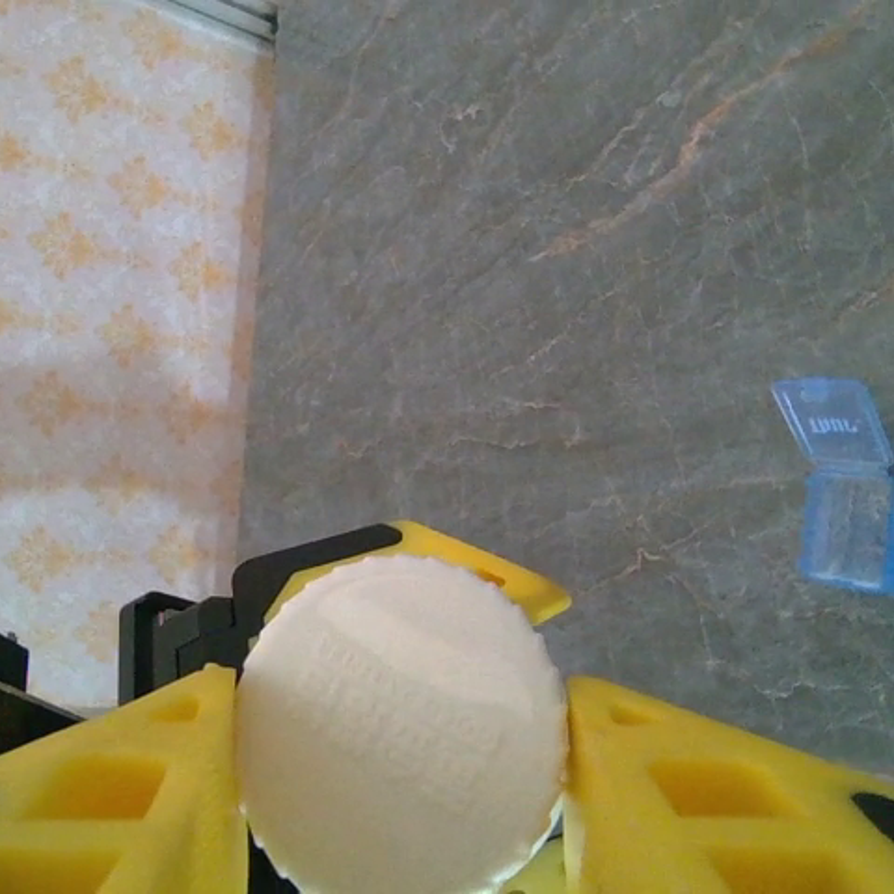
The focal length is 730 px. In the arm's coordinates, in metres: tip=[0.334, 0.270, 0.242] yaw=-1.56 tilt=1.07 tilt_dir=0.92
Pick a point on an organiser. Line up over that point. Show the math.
Organiser: at (891, 524)
Where the gripper would land: (412, 714)
Error right in the picture: about -0.024 m, ignoring height (the point only appears right of the landing spot because of the viewpoint)
Error up in the picture: about 0.024 m
Picture right, in the arm's axes = (cos(yaw), sin(yaw)) = (cos(-1.56), sin(-1.56)) = (0.011, -1.000)
Picture up, in the arm's axes = (-sin(yaw), cos(yaw)) = (1.000, 0.011)
Move = error right * picture right + error up * picture up = -0.024 * (0.011, -1.000) + 0.024 * (1.000, 0.011) = (0.024, 0.024) m
Target = tip + move = (0.334, 0.270) + (0.024, 0.024) = (0.358, 0.294) m
Distance to move = sqrt(0.024^2 + 0.024^2) = 0.034 m
Already lined up (within 0.02 m)? 0.034 >= 0.02, so no
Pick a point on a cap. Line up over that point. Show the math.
Cap: at (403, 716)
Where the gripper would land: (412, 714)
Error right in the picture: about 0.007 m
Error up in the picture: about 0.002 m
Picture right, in the arm's axes = (cos(yaw), sin(yaw)) = (cos(-1.56), sin(-1.56)) = (0.011, -1.000)
Picture up, in the arm's axes = (-sin(yaw), cos(yaw)) = (1.000, 0.011)
Move = error right * picture right + error up * picture up = 0.007 * (0.011, -1.000) + 0.002 * (1.000, 0.011) = (0.002, -0.007) m
Target = tip + move = (0.334, 0.270) + (0.002, -0.007) = (0.336, 0.263) m
Distance to move = sqrt(0.002^2 + (-0.007)^2) = 0.007 m
Already lined up (within 0.02 m)? 0.007 < 0.02, so yes
